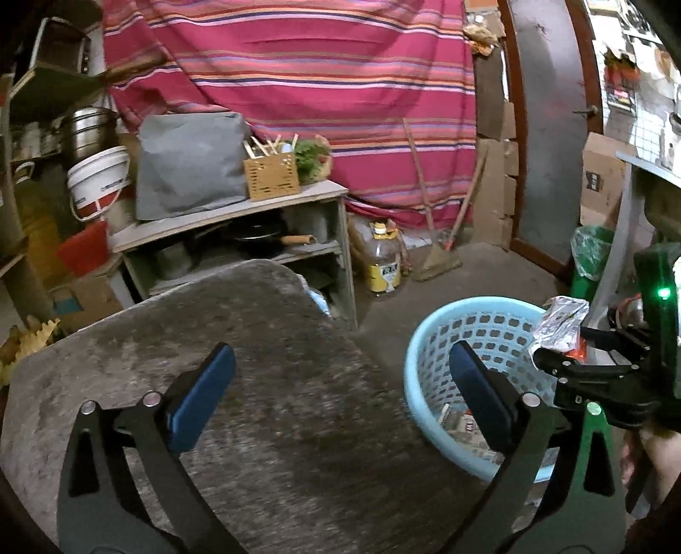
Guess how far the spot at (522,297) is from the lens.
107.2 centimeters
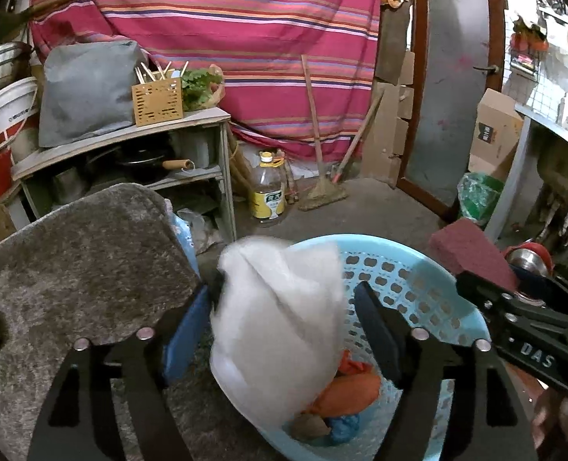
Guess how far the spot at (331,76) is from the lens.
110.4 centimeters
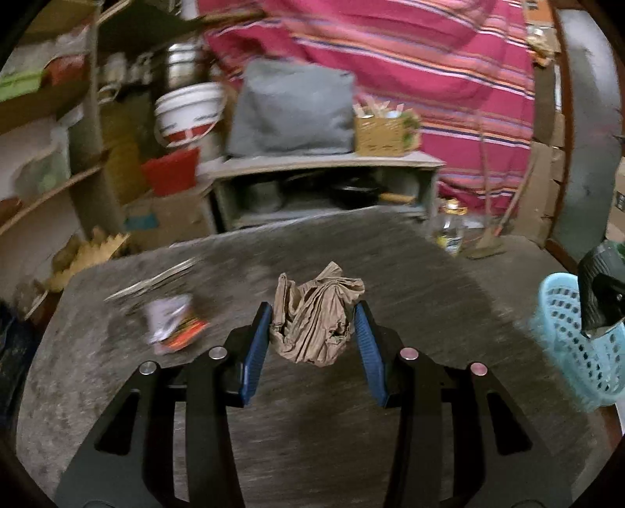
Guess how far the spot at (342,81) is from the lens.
64.1 centimeters
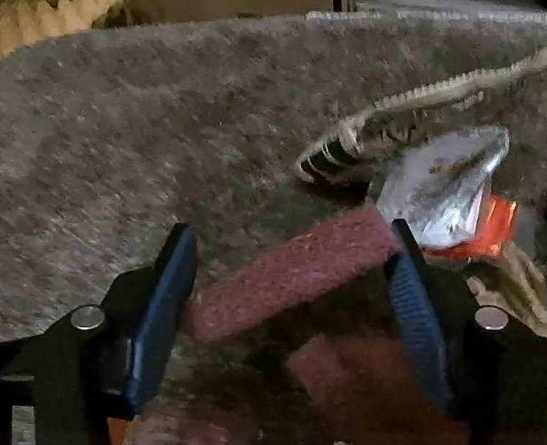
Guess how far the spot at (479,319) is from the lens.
7.7 centimeters
